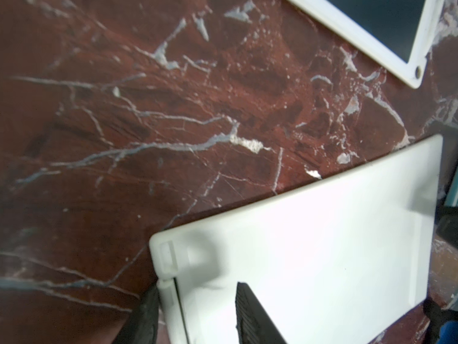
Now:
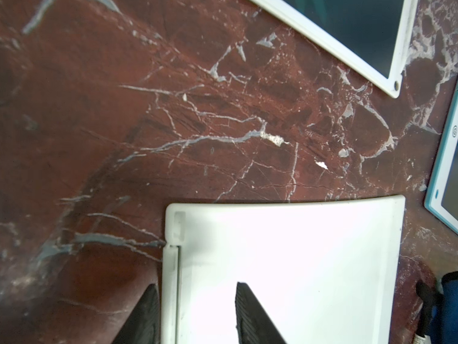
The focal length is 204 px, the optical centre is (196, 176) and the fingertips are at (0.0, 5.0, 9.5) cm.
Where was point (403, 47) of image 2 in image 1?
[431, 21]
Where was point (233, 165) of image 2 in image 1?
[191, 179]
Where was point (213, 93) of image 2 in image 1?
[160, 86]
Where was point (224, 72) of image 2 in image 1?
[177, 56]
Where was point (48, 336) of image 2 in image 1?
out of view
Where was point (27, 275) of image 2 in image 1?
out of view
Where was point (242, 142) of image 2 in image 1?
[204, 150]
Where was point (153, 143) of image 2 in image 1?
[71, 156]
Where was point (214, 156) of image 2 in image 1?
[163, 169]
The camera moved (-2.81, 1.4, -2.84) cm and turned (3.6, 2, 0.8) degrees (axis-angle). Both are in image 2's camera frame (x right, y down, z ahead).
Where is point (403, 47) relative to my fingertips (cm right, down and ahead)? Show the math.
Same point in image 1: (431, 21)
Lens distortion: small
With the camera's turn undone = (431, 21) rotated by (-3.6, -2, -0.8) degrees = (404, 43)
Shift in y = 43 - 47 = -4 px, too small to triangulate
Depth by eye ≈ 18.0 cm
Right of the camera ≈ 18.3 cm
Down from the camera ≈ -10.7 cm
Offset = (right, down, depth) - fingertips = (18.3, -10.7, 18.0) - (0.0, 5.0, 9.5) = (18.3, -15.7, 8.5) cm
Between the fingers? no
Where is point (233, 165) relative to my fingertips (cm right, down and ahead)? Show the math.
Same point in image 1: (191, 179)
Lens distortion: small
With the camera's turn undone = (191, 179) rotated by (-3.6, -2, -0.8) degrees = (184, 192)
Shift in x = 184 - 233 = -49 px
Pixels from centre = 184 - 196 = -12 px
Depth = (focal length × move right - pixels from centre × move ahead) / shift = (204 × (-2.81) - (-12) × (-2.84)) / (-49) = (-573.24 - 34.08) / (-49) = -607.32 / (-49) = 12.4 cm
Right of the camera = (x - centre x) × depth / focal length = (233 - 196) × 12.4 / 204 = 2.2 cm
Down from the camera = (y - centre y) × depth / focal length = (165 - 176) × 12.4 / 204 = -0.7 cm
Offset = (right, down, depth) - fingertips = (2.2, -0.7, 12.4) - (0.0, 5.0, 9.5) = (2.2, -5.7, 2.9) cm
Between the fingers? no
